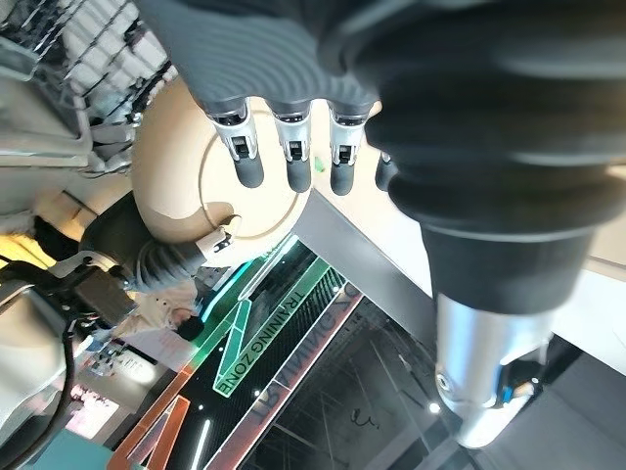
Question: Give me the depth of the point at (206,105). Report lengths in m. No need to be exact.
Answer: Around 0.10 metres.

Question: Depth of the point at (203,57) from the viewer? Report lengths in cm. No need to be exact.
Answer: Approximately 7 centimetres.

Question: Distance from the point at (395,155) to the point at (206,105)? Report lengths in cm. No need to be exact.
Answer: Close to 7 centimetres.

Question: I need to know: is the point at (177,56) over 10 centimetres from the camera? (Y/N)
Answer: N

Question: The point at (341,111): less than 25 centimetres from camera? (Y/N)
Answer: Y

